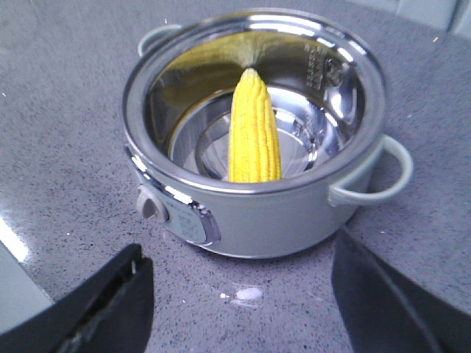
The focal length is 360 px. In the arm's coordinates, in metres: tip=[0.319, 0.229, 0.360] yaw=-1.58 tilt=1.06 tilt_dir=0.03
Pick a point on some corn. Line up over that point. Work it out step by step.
Corn: pixel (254, 145)
Going straight down, the gripper lands: below the image
Gap right in the image: about 0.004 m
Gap up in the image: about 0.186 m
Image right, in the arm's axes = (cos(yaw), sin(yaw)) = (cos(-1.58), sin(-1.58)) = (-0.009, -1.000)
Image up, in the arm's axes = (-sin(yaw), cos(yaw)) = (1.000, -0.009)
Move = gap right * image right + gap up * image up = 0.004 * (-0.009, -1.000) + 0.186 * (1.000, -0.009) = (0.186, -0.006) m
Target = tip + move = (0.319, 0.229) + (0.186, -0.006) = (0.505, 0.223) m
Distance to move = sqrt(0.186^2 + (-0.006)^2) = 0.186 m
Lined up to begin with (within 0.02 m)? 0.186 >= 0.02, so no
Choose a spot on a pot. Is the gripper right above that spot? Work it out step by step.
Pot: pixel (321, 73)
Going straight down, the gripper lands: below the image
Gap right in the image: about 0.080 m
Gap up in the image: about 0.276 m
Image right, in the arm's axes = (cos(yaw), sin(yaw)) = (cos(-1.58), sin(-1.58)) = (-0.009, -1.000)
Image up, in the arm's axes = (-sin(yaw), cos(yaw)) = (1.000, -0.009)
Move = gap right * image right + gap up * image up = 0.080 * (-0.009, -1.000) + 0.276 * (1.000, -0.009) = (0.275, -0.082) m
Target = tip + move = (0.319, 0.229) + (0.275, -0.082) = (0.594, 0.147) m
Distance to move = sqrt(0.275^2 + (-0.082)^2) = 0.287 m
Lined up (within 0.02 m)? 0.287 >= 0.02, so no
